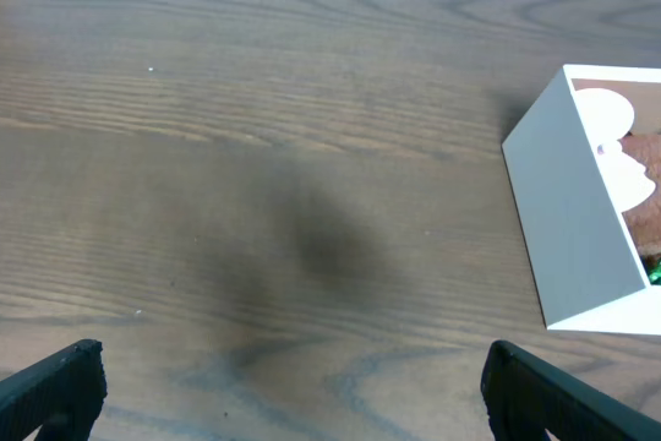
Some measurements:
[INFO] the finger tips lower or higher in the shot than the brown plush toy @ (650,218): lower
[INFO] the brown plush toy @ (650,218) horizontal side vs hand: right
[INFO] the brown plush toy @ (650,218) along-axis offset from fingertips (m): 0.189
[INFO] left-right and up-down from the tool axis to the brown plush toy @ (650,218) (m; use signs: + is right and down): 0.265, 0.052
